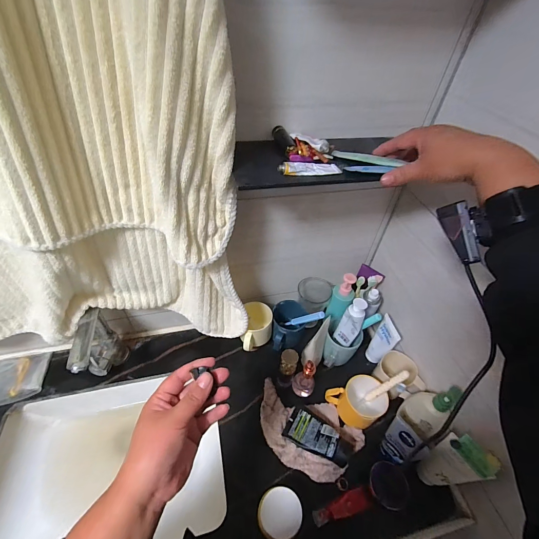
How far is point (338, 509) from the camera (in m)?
0.529
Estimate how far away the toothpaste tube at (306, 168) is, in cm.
39.9
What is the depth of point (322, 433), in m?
0.549
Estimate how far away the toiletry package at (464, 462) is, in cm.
52.1
